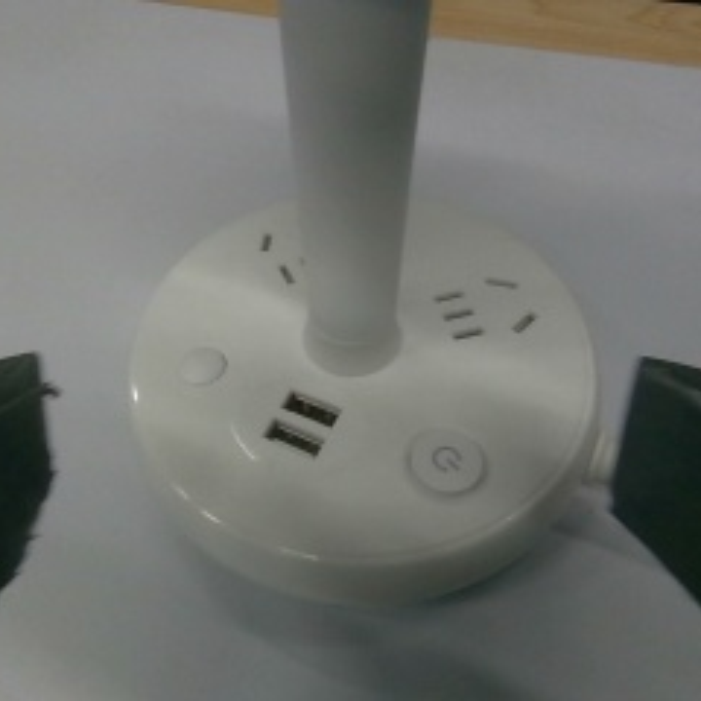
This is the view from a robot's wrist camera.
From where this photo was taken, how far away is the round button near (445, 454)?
Depth: 13.8 centimeters.
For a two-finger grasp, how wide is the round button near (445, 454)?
About 1.6 centimeters, judging by the image.
